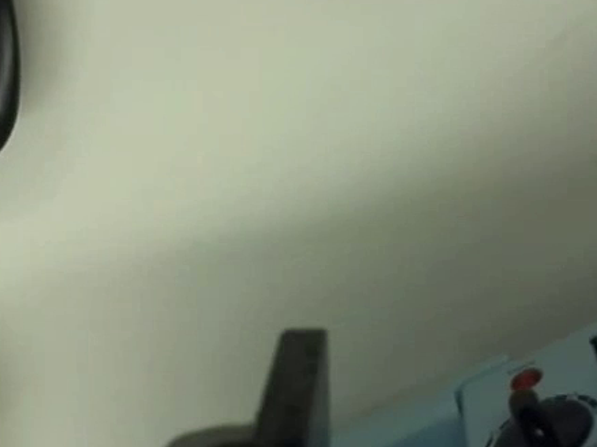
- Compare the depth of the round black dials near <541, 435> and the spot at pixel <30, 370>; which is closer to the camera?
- the round black dials near <541, 435>
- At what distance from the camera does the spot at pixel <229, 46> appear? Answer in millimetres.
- around 384 millimeters
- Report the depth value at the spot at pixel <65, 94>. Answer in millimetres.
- around 395 millimeters
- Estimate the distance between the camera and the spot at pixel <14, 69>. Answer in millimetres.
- around 368 millimeters
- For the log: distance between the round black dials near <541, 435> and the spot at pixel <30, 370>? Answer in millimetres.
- around 230 millimeters
